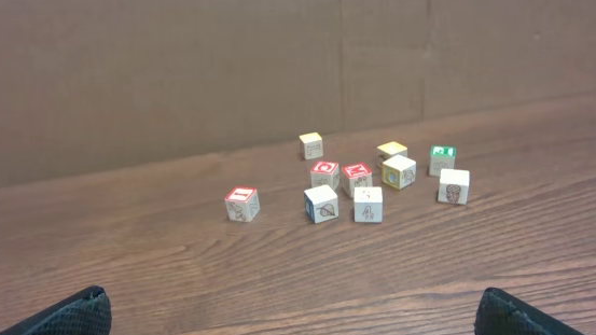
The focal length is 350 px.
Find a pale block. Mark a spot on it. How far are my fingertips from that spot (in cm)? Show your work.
Where the fingertips would meet: pixel (285, 307), depth ~ 9.5 cm
Pale block: pixel (455, 178), depth ~ 39.7 cm
Forward = object depth - fingertip depth = 39.7 - 9.5 = 30.2 cm
Right of the fingertips ~ 19.0 cm
Down from the fingertips ~ -4.0 cm
Total distance = sqrt(forward**2 + right**2 + down**2) = sqrt(30.2**2 + 19.0**2 + (-4.0)**2) = 35.9 cm
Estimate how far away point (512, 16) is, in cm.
56.9
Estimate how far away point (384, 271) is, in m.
0.327
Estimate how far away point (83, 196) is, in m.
0.533
